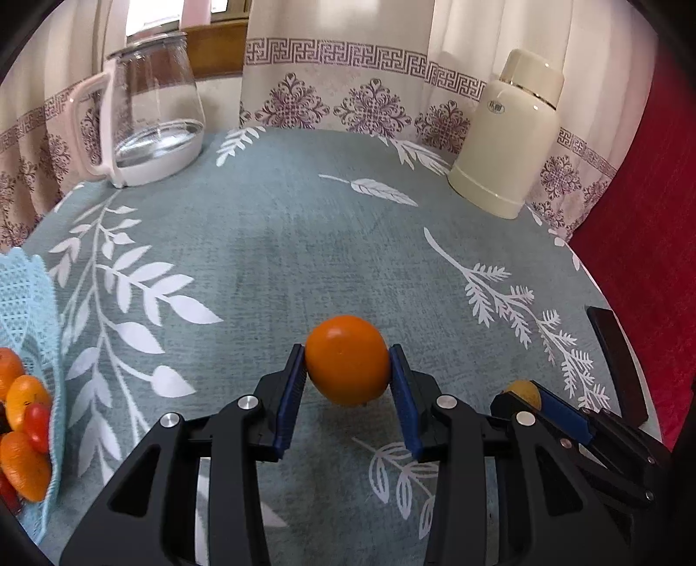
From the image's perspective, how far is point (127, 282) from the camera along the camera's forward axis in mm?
152

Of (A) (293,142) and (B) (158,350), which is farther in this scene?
(A) (293,142)

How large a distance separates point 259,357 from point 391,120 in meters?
0.489

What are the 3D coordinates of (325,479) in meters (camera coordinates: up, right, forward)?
(-0.094, -0.009, 0.105)

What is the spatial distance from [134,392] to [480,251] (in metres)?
0.304

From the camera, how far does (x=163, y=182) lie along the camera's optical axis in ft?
0.814

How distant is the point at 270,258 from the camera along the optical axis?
192mm

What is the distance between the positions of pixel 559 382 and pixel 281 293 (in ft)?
0.754

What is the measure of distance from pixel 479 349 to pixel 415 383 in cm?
10.3

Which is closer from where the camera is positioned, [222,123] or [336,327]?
[336,327]

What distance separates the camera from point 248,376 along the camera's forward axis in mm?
134

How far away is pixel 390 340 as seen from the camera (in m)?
0.165

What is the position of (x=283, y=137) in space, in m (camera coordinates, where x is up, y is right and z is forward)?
(0.225, -0.094, 0.358)

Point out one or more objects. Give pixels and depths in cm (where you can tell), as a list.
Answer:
- glass kettle (150, 109)
- cream thermos jug (511, 135): 24.9 cm
- light blue lace-edged fruit basket (32, 296)

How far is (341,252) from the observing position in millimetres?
208

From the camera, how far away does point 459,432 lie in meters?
0.063

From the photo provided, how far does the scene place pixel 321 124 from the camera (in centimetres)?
45.0

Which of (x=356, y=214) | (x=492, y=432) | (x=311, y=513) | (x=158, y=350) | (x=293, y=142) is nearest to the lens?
(x=492, y=432)
